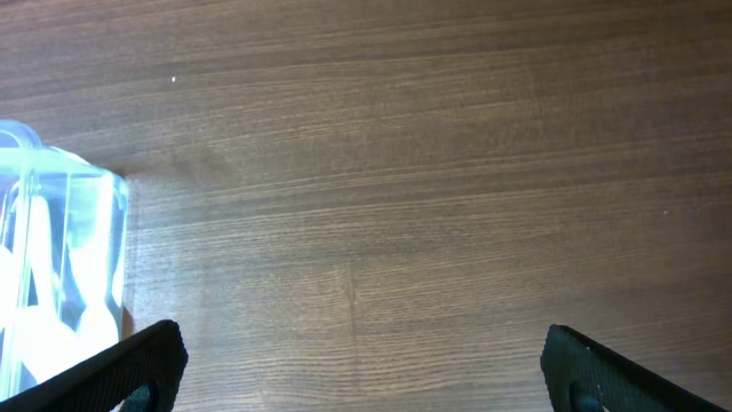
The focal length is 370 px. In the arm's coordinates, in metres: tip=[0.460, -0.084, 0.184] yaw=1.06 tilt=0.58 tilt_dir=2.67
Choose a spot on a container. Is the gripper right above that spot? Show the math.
Container: pixel (64, 196)
Spot straight below the gripper: (371, 287)
Gap right in the image ≈ -0.256 m
Gap up in the image ≈ 0.073 m
Image right, in the arm's axes = (cos(yaw), sin(yaw)) = (cos(1.06), sin(1.06)) = (0.489, 0.872)
Image up, in the arm's axes = (-sin(yaw), cos(yaw)) = (-0.872, 0.489)
Move = gap right × image right + gap up × image up = -0.256 × (0.489, 0.872) + 0.073 × (-0.872, 0.489) = (-0.189, -0.188) m
Target = tip + move = (0.460, -0.084) + (-0.189, -0.188) = (0.271, -0.272) m
Distance to move = √((-0.189)² + (-0.188)²) = 0.267 m
Lined up (within 0.02 m)? 0.267 ≥ 0.02, so no
